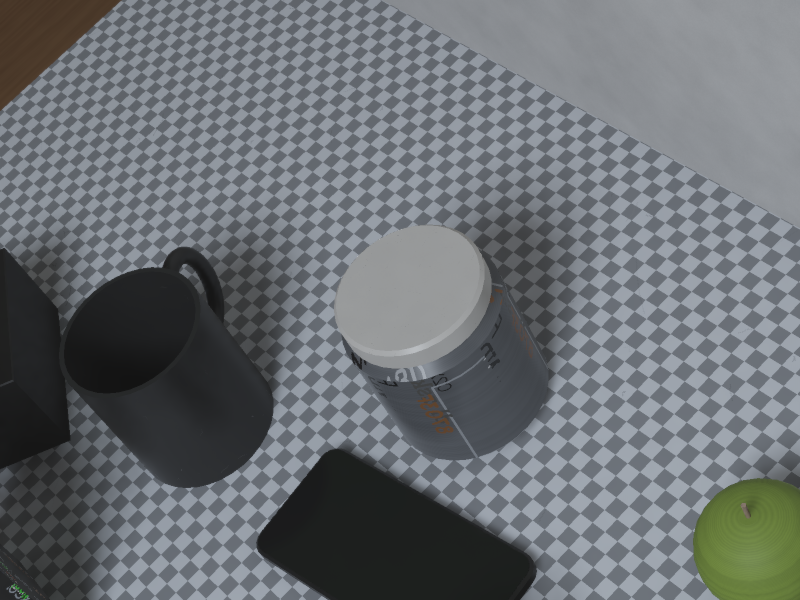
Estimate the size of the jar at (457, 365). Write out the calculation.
True size: about 12.7 cm
Endpoints: (376, 242), (509, 442)
Size in the image = sqrt((509 - 376)^2 + (442 - 242)^2) = 240 px
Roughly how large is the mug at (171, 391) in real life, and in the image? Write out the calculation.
True size: about 12.7 cm
Endpoints: (117, 276), (214, 481)
Size in the image = sqrt((214 - 117)^2 + (481 - 276)^2) = 227 px
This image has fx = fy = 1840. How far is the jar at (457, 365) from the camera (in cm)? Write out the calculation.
Depth = focal length * true size / size in the image = 1840 * 12.7 / 240 = 97.4 cm
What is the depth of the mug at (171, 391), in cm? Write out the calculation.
Depth = focal length * true size / size in the image = 1840 * 12.7 / 227 = 102.9 cm
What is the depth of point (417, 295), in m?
0.93
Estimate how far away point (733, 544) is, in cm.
83.6
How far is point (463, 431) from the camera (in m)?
0.96
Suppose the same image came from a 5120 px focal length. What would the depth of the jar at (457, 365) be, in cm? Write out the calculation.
Depth = focal length * true size / size in the image = 5120 * 12.7 / 240 = 270.9 cm
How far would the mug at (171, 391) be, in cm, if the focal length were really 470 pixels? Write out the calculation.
Depth = focal length * true size / size in the image = 470 * 12.7 / 227 = 26.3 cm
